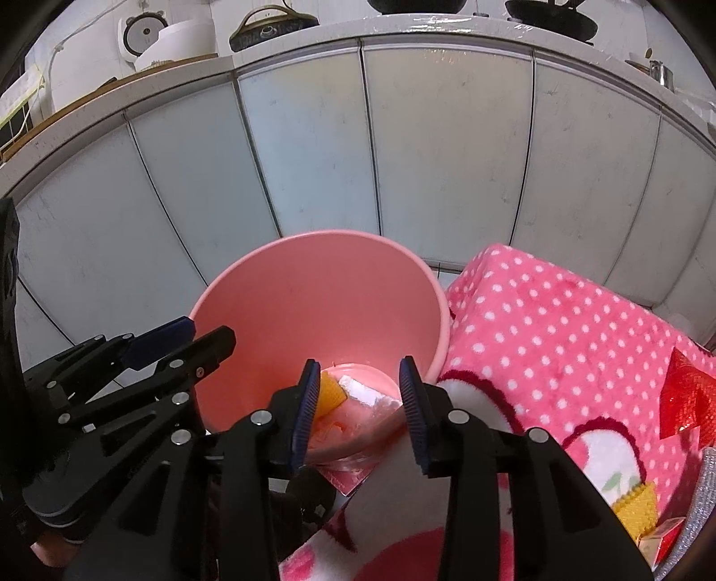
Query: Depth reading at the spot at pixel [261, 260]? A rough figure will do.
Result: Approximately 28 cm
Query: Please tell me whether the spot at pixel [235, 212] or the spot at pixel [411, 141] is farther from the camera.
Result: The spot at pixel [235, 212]
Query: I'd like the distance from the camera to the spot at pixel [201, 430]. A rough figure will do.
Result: Approximately 8 cm
